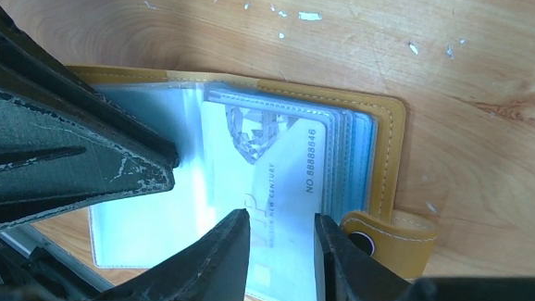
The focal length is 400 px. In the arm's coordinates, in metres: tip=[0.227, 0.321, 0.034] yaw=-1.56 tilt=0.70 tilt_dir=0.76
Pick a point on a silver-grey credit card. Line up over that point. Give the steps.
Silver-grey credit card: at (292, 169)
Going straight down, the gripper lands at: (290, 211)
Error right in the image ≈ 0.001 m
Error up in the image ≈ 0.017 m
Image right, in the arm's axes = (cos(yaw), sin(yaw)) = (cos(-1.56), sin(-1.56)) = (0.011, -1.000)
Image up, in the arm's axes = (-sin(yaw), cos(yaw)) = (1.000, 0.011)
Move = error right · image right + error up · image up = 0.001 · (0.011, -1.000) + 0.017 · (1.000, 0.011) = (0.017, -0.001) m
Target = tip + move = (0.227, 0.321) + (0.017, -0.001) = (0.244, 0.320) m
Length of the move = √(0.017² + (-0.001)²) = 0.017 m
Lined up already (within 0.02 m)? 0.017 < 0.02, so yes
